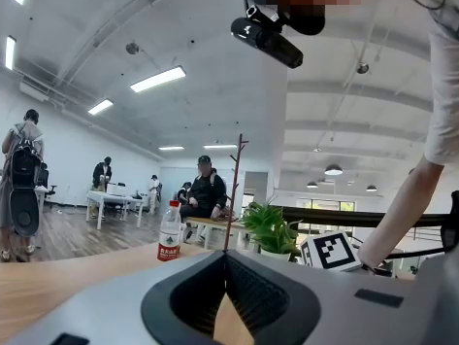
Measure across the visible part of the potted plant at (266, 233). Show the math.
Actual size ≈ 12.8 cm
Edge pixels: (255, 241), (285, 221)
Size in the image = √((285 - 255)² + (241 - 221)²) = 36 px
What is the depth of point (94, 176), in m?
3.945
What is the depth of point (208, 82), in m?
3.240
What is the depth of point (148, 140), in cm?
623.3
